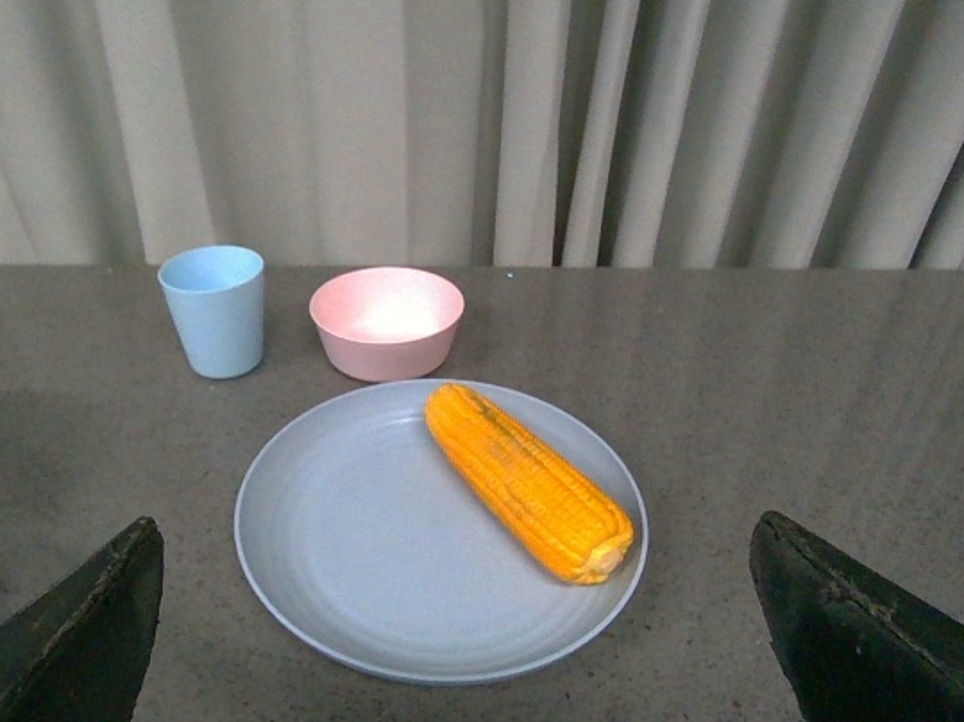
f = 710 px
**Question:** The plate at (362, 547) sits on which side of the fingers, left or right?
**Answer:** left

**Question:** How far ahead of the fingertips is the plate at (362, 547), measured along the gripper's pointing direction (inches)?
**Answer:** 8.7

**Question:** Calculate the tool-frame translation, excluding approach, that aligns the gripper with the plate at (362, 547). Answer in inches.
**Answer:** 1.1 left; 8.5 down

